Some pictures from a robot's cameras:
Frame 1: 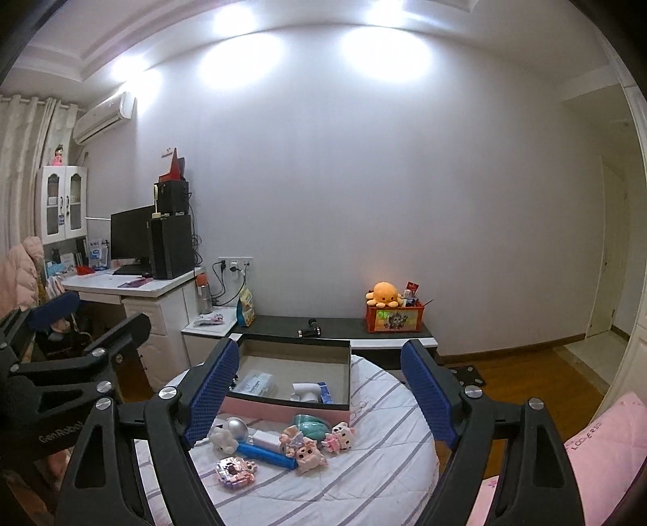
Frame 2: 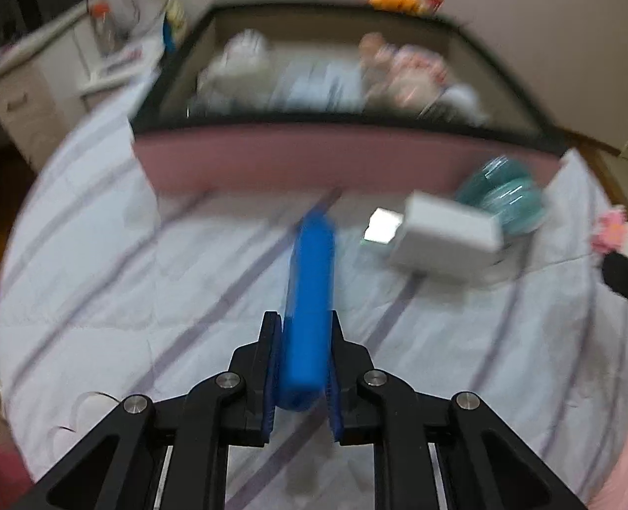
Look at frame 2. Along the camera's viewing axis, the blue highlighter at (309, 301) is 0.1 meters out.
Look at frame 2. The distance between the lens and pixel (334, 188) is 0.2 meters.
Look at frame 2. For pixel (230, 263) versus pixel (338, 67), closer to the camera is pixel (230, 263).
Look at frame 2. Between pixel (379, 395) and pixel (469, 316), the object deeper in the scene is pixel (469, 316).
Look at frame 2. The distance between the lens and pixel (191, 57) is 0.2 meters.
